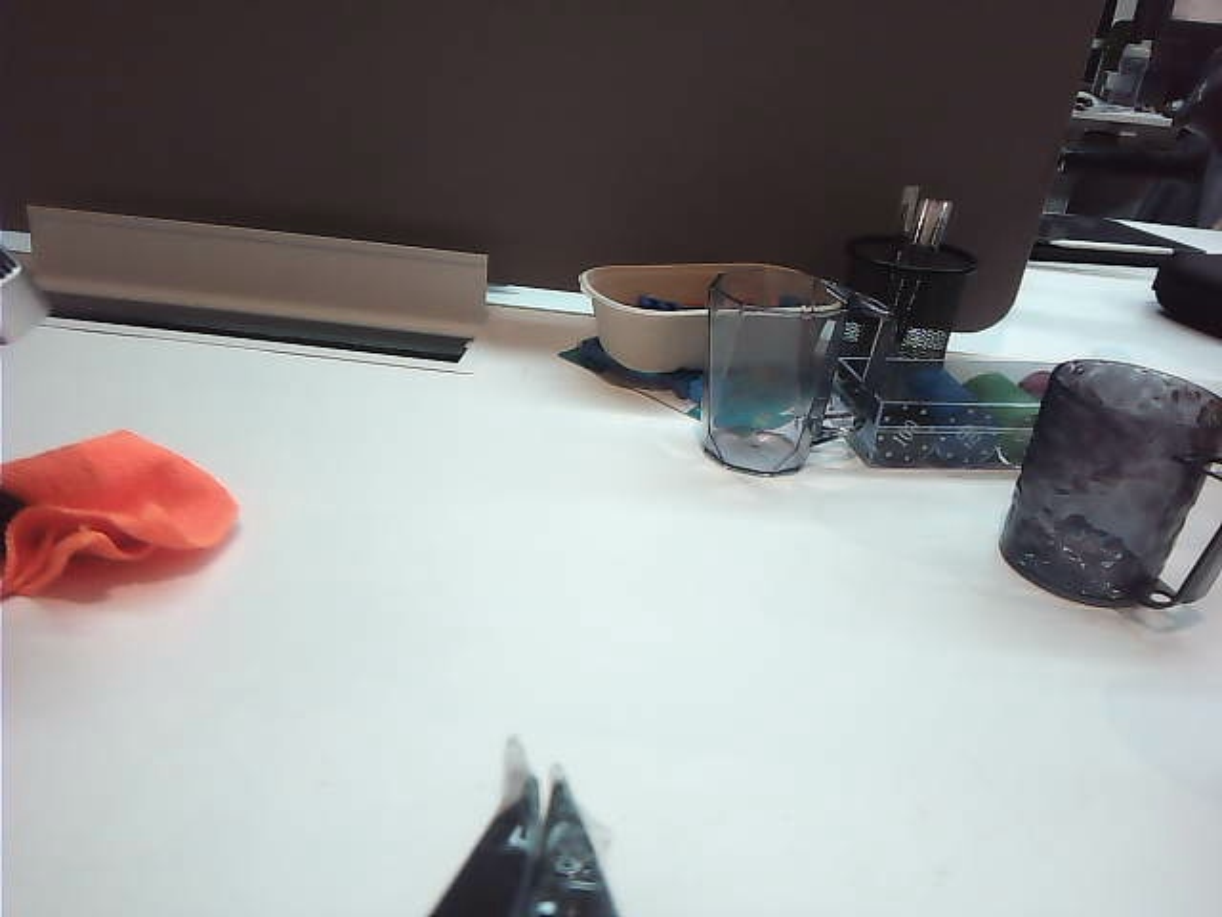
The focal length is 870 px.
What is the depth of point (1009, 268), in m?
0.671
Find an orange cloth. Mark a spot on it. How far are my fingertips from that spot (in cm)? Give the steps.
Where the fingertips would meet: at (540, 794), depth ≈ 9.6 cm
Orange cloth: at (117, 497), depth ≈ 37.0 cm
Forward = object depth - fingertip depth = 37.0 - 9.6 = 27.4 cm
Right of the fingertips ≈ -20.5 cm
Down from the fingertips ≈ -1.9 cm
Distance = √(forward² + right² + down²) = √(27.4² + (-20.5)² + (-1.9)²) = 34.3 cm
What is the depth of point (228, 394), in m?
0.540
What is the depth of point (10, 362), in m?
0.558
